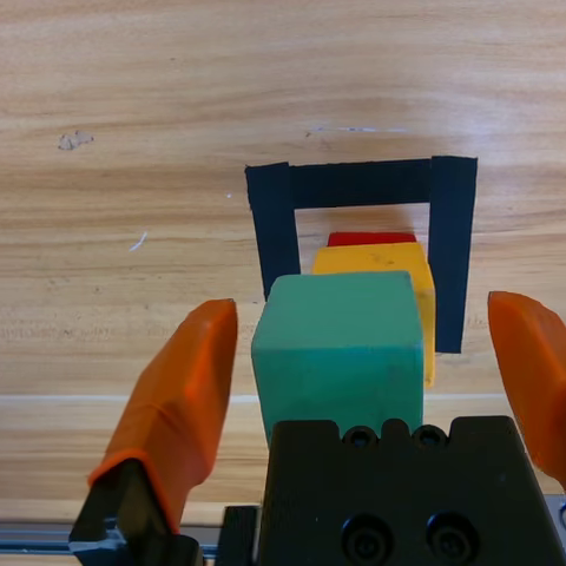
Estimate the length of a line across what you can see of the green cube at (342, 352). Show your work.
Physical span ~ 4.1 cm
Endpoints: (252, 364), (422, 342)
Span in the image = sqrt((422 - 252)**2 + (364 - 342)**2) = 171 px
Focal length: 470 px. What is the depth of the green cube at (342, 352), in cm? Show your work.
Distance = focal length * physical span / span in the image = 470 * 4.1 / 171 = 11.3 cm
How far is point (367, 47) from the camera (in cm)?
18.4
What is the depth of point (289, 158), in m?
0.206
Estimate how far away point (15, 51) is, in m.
0.192
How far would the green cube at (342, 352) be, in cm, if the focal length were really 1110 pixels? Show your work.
Distance = focal length * physical span / span in the image = 1110 * 4.1 / 171 = 26.6 cm
